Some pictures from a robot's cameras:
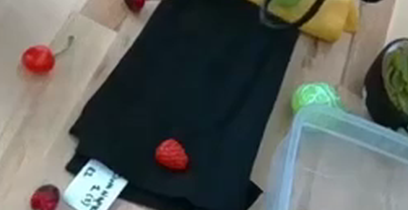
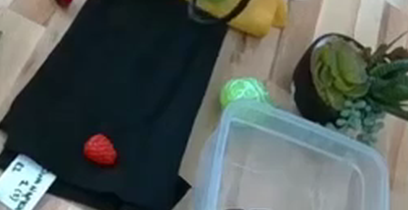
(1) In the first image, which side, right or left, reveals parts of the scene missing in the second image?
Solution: left
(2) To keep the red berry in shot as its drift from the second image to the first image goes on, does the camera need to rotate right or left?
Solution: right
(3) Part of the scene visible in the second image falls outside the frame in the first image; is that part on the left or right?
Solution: right
